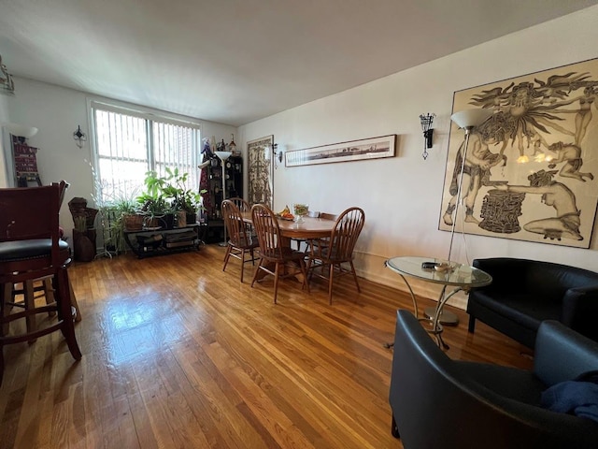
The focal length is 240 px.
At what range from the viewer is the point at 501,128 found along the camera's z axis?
90.1 inches

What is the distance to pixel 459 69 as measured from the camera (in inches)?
98.2

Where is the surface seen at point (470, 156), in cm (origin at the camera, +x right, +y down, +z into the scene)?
(173, -68, 247)

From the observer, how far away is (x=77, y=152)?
3.87 metres

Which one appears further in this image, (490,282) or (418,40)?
(418,40)

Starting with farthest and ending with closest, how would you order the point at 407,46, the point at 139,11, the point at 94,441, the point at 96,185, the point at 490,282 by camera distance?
1. the point at 96,185
2. the point at 407,46
3. the point at 139,11
4. the point at 490,282
5. the point at 94,441

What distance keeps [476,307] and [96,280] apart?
13.4 ft

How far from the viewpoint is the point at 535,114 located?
211 centimetres

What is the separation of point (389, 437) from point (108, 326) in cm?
220

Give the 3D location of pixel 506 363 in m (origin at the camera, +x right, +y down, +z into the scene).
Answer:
(1.44, 0.96, 1.69)

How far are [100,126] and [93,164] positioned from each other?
64cm

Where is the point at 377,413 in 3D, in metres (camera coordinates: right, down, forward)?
(0.41, 1.00, 1.29)

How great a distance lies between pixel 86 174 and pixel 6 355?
126 inches

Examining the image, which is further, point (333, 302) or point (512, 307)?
point (333, 302)

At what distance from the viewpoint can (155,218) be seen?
4.16 m

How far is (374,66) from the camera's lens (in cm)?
284

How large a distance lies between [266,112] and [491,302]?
173 inches

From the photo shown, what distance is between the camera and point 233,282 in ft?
10.1

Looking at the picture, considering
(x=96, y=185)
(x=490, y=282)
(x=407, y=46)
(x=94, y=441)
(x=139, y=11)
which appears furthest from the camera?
(x=96, y=185)

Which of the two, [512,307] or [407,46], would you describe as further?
[407,46]

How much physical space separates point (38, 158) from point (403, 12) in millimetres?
4988

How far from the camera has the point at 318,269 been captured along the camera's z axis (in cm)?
363

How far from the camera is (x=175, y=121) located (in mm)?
4820
